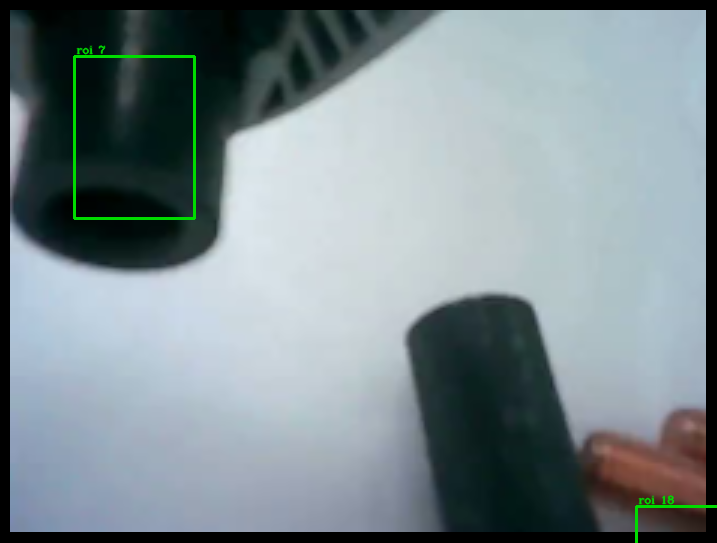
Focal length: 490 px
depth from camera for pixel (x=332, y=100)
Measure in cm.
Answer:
15 centimetres
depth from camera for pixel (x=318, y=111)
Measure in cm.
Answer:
15 centimetres
